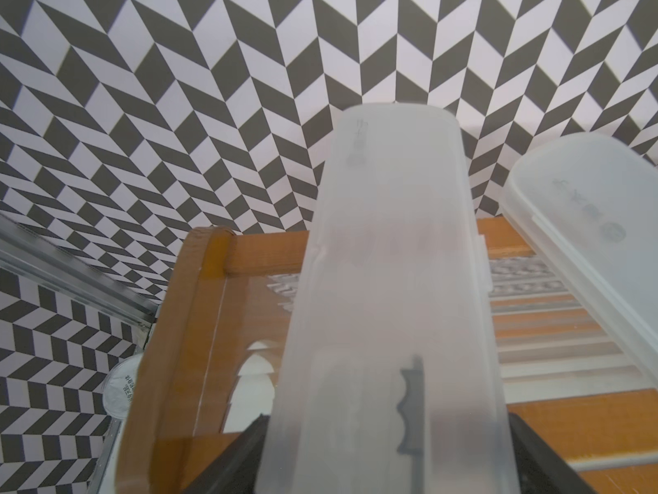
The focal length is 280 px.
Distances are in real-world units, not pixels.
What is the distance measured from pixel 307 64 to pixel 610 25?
19.8cm

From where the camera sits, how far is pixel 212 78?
0.211 m

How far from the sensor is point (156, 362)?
0.101 metres

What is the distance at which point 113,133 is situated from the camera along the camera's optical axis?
25.3 centimetres

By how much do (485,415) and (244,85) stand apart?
0.229 metres

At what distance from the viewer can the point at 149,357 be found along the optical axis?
0.103 metres

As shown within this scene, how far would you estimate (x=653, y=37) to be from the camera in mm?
160

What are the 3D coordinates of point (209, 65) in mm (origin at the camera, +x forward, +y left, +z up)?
(204, 76, 111)

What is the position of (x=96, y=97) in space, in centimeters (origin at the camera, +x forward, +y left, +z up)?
(23.0, 16.0, 9.7)

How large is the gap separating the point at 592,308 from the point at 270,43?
228 mm

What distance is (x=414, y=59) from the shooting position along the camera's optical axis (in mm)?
187

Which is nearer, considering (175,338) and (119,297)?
(175,338)

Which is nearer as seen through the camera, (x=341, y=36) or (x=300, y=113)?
(x=341, y=36)

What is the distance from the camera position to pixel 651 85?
0.594 ft

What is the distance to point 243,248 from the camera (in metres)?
0.142

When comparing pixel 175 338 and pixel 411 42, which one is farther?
pixel 411 42

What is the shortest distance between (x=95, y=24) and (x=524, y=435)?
0.283 meters
